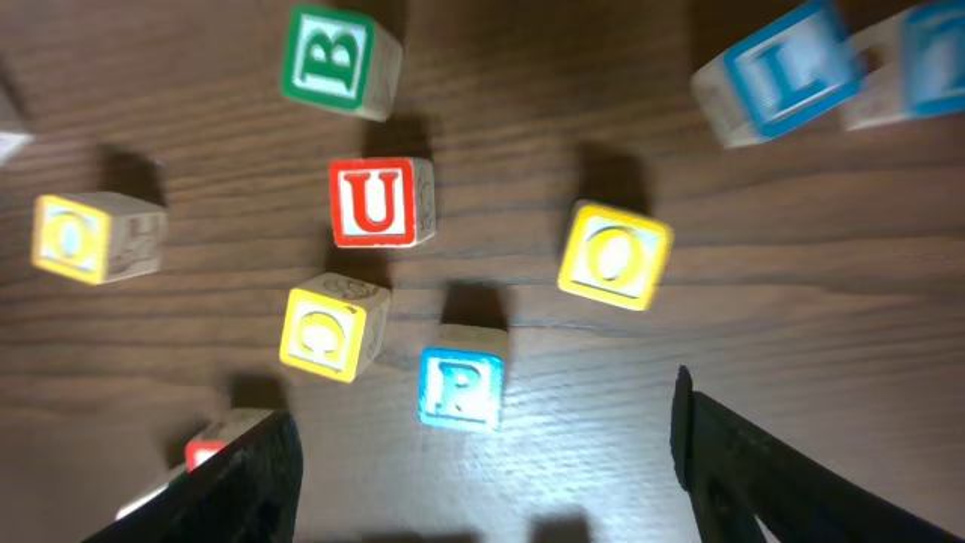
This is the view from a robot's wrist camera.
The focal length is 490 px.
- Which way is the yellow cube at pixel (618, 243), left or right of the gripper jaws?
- right
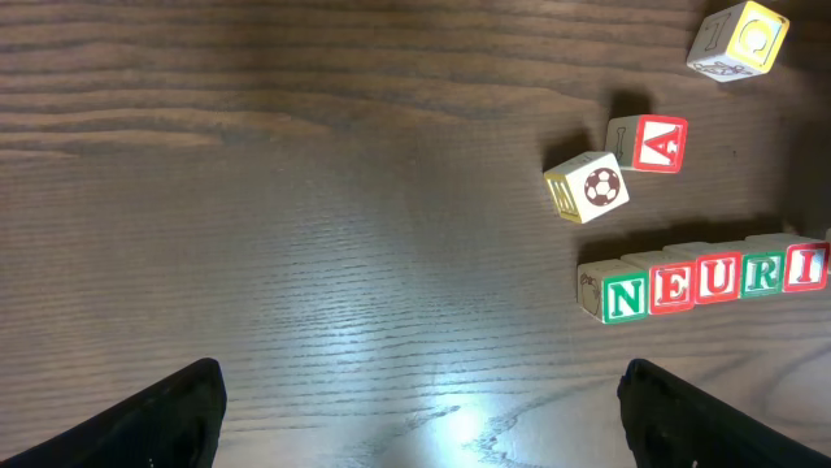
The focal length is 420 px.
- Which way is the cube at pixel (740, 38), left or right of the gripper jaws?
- right
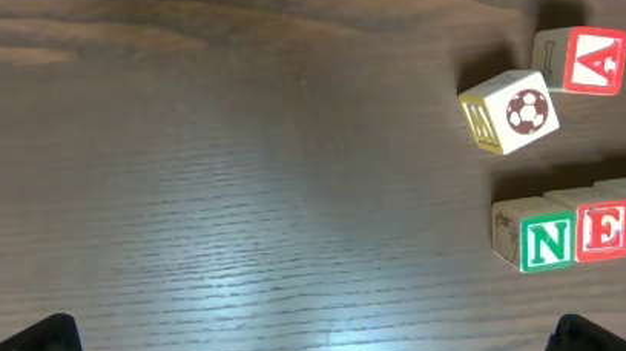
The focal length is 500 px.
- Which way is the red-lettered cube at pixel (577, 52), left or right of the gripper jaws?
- right
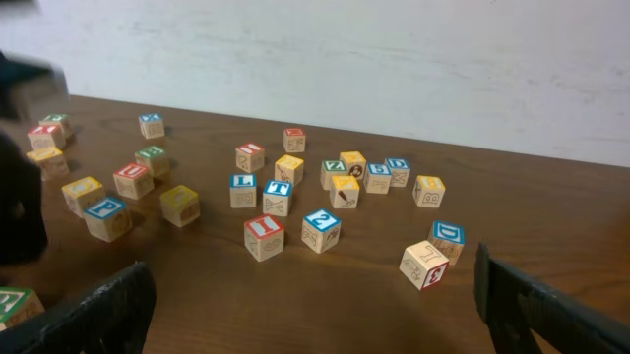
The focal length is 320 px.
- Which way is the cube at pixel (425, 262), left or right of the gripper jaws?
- right
